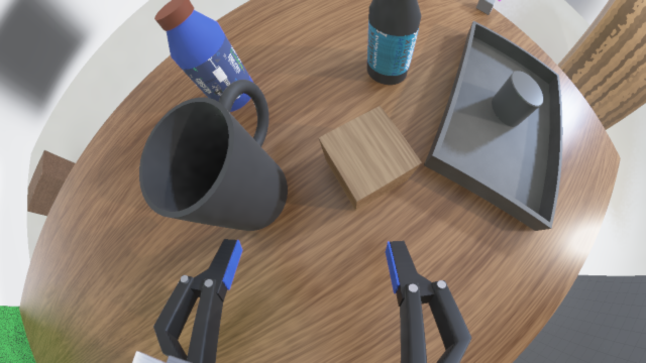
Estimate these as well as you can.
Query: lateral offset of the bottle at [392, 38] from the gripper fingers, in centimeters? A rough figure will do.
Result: Roughly 6 cm right for the bottle at [392, 38].
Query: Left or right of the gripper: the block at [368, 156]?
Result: Right, that's it.
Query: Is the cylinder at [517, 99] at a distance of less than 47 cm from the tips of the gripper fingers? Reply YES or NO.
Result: YES
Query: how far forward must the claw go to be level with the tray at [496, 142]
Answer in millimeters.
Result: Roughly 92 mm ahead of the tips.
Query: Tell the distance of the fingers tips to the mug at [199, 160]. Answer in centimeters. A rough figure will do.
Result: The fingertips are 11 cm from the mug at [199, 160].
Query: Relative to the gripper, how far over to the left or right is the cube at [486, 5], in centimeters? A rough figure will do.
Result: 25 cm right, roughly.
